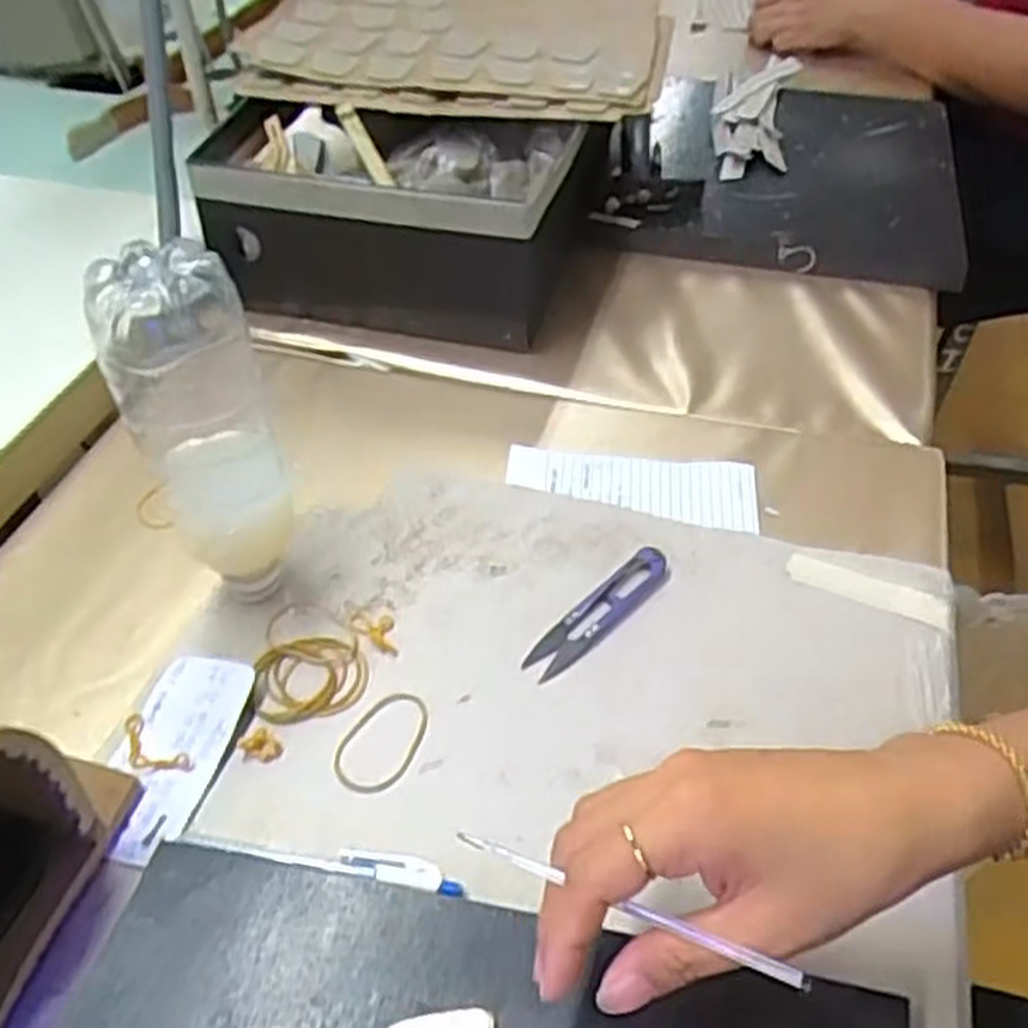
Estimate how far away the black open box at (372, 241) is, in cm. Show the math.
Edges: (188, 170), (598, 199)
Actual size ≈ 30.6 cm
Size in the image = √((598 - 188)² + (199 - 170)²) = 411 px
Focal length ≈ 960 px
Depth = focal length · actual size / size in the image = 960 · 30.6 / 411 = 71.5 cm
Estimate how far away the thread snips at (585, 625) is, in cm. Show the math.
Edges: (523, 669), (659, 549)
Actual size ≈ 9.7 cm
Size in the image = √((659 - 523)² + (669 - 549)²) = 181 px
Depth = focal length · actual size / size in the image = 960 · 9.7 / 181 = 51.4 cm
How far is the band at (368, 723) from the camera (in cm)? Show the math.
Edges: (421, 699), (346, 789)
Actual size ≈ 5.7 cm
Size in the image = √((421 - 346)² + (789 - 699)²) = 117 px
Depth = focal length · actual size / size in the image = 960 · 5.7 / 117 = 46.8 cm
